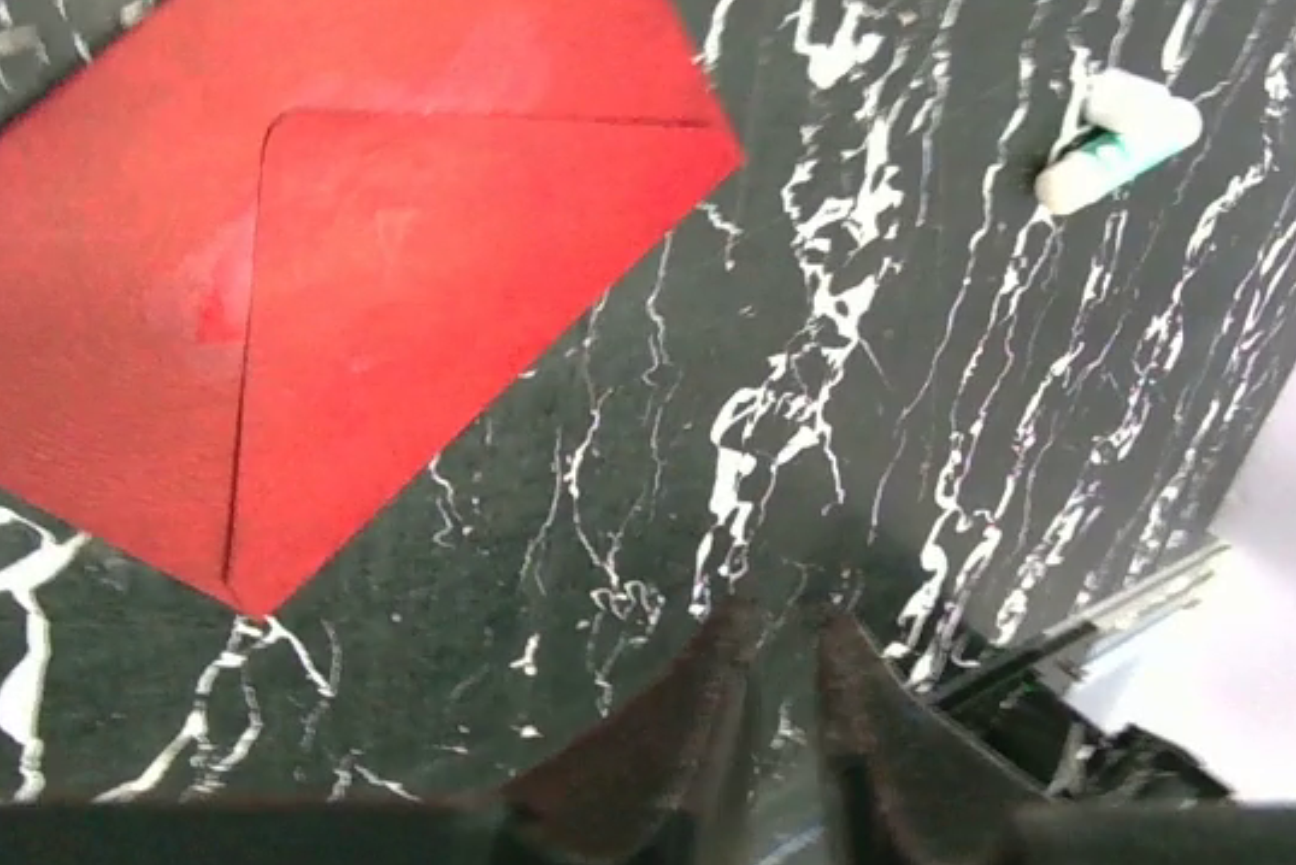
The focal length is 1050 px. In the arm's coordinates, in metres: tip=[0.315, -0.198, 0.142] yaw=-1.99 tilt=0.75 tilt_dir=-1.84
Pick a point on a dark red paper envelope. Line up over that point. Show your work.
Dark red paper envelope: pixel (218, 292)
Where the gripper would land: (372, 260)
Error right in the image: about -0.030 m
Error up in the image: about 0.005 m, ignoring height (the point only appears below the landing spot because of the viewpoint)
Image right, in the arm's axes = (cos(yaw), sin(yaw)) = (cos(-1.99), sin(-1.99)) = (-0.407, -0.913)
Image up, in the arm's axes = (-sin(yaw), cos(yaw)) = (0.913, -0.407)
Move = error right * image right + error up * image up = -0.030 * (-0.407, -0.913) + 0.005 * (0.913, -0.407) = (0.017, 0.025) m
New position = tip + move = (0.315, -0.198) + (0.017, 0.025) = (0.332, -0.173) m
Length of the move = sqrt(0.017^2 + 0.025^2) = 0.030 m
Lined up already (within 0.02 m)? 0.030 >= 0.02, so no
